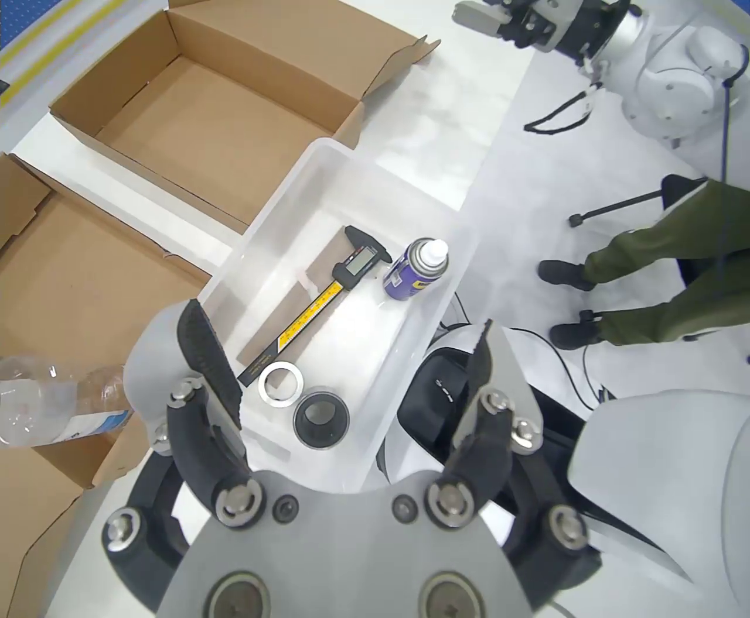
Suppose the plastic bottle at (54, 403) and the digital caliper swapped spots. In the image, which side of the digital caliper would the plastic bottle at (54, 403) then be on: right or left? right
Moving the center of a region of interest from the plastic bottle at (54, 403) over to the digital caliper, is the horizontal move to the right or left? right
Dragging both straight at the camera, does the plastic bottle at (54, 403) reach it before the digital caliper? yes
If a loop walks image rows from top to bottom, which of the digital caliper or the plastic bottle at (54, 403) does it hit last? the plastic bottle
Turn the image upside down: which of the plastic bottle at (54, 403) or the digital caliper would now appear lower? the digital caliper
